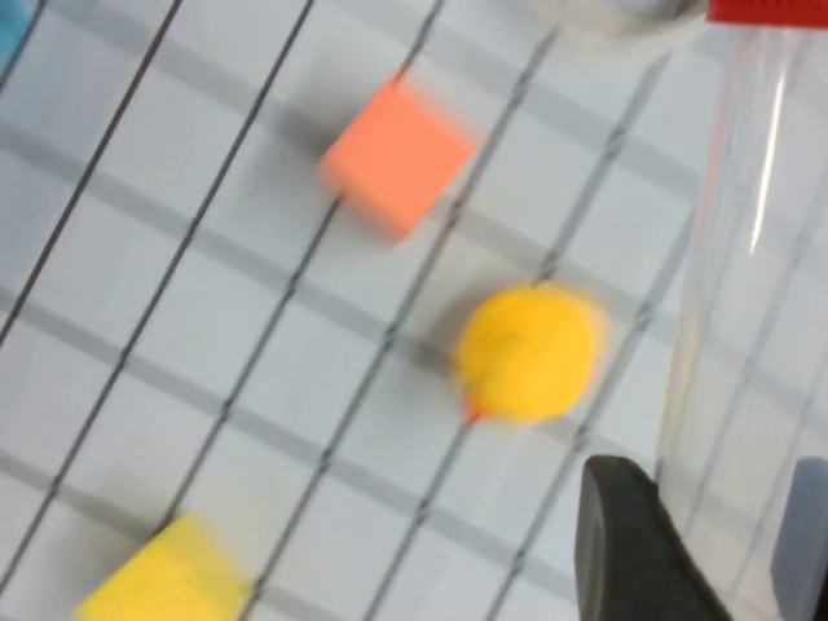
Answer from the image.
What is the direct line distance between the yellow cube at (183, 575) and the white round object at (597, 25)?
approx. 23.4 cm
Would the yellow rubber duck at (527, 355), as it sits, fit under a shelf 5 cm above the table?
yes
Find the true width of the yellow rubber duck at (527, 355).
approx. 4.9 cm
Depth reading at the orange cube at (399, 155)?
approx. 25.7 cm
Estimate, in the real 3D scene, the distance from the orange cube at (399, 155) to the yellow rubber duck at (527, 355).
approx. 7.8 cm
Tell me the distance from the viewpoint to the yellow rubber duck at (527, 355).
approx. 26.3 cm
